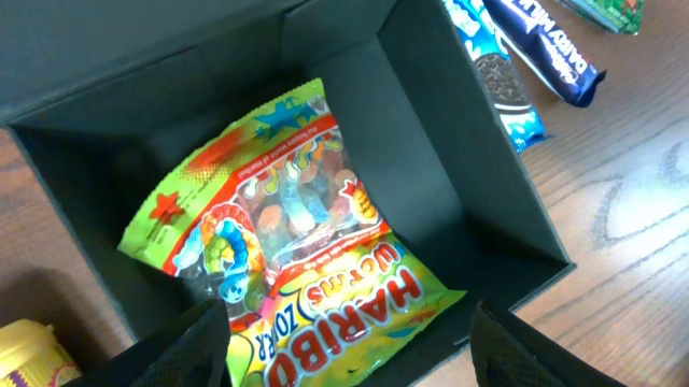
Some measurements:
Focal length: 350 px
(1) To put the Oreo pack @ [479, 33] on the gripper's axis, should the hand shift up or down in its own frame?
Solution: up
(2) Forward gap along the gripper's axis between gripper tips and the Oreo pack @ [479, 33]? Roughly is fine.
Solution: around 18 centimetres
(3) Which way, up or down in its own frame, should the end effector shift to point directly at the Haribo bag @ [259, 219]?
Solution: down
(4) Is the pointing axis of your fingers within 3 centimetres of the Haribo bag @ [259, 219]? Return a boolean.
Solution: false
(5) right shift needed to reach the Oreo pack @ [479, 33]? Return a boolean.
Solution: true
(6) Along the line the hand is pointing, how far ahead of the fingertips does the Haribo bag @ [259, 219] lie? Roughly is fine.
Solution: around 10 centimetres
